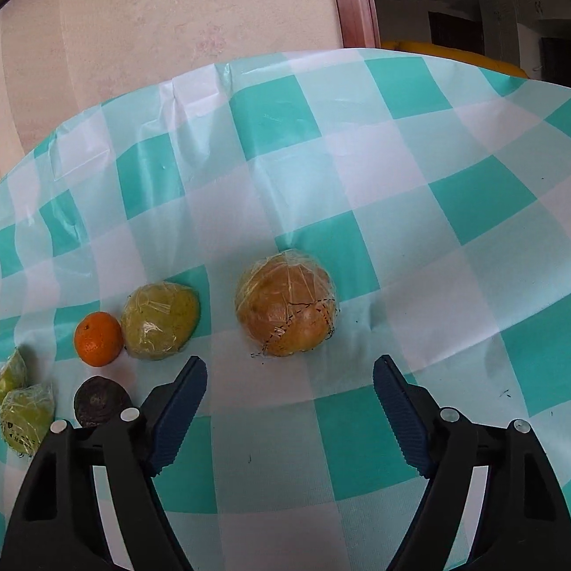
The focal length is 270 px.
Question: To look directly at the wrapped yellow-green fruit seen at (160, 322), should a person sharing the camera's viewpoint turn right or left?
[A] right [B] left
Answer: B

Question: If the wrapped yellow-green fruit seen at (160, 322) rolls and bumps the wrapped orange-brown fruit seen at (287, 303), does the wrapped orange-brown fruit seen at (287, 303) get pushed right or left as the camera sees it?
[A] right [B] left
Answer: A

Question: If I tell someone standing where the camera is to look left of the wrapped orange-brown fruit seen at (287, 303) to find the small orange seen at (98, 339), is that correct advice?
[A] yes [B] no
Answer: A

Question: With pixel x increasing to the right, is the image centre's x minus the dark wrinkled fruit seen at (101, 402)'s x-coordinate positive or negative?
[A] positive [B] negative
Answer: A

Question: If the photo is rotated 90 degrees clockwise, which ends up farther left: the wrapped orange-brown fruit seen at (287, 303) or the dark wrinkled fruit seen at (101, 402)?
[A] the dark wrinkled fruit [B] the wrapped orange-brown fruit
Answer: A

